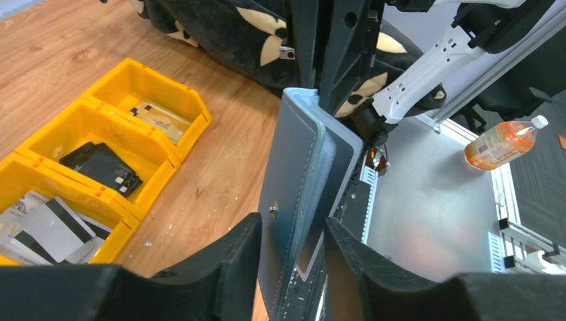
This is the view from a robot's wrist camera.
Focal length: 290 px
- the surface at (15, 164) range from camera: 37.3 cm
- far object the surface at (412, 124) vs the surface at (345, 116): The surface at (412, 124)
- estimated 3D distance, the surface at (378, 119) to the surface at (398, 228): 24.0 cm
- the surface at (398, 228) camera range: 62.5 cm
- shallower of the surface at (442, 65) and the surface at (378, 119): The surface at (442, 65)
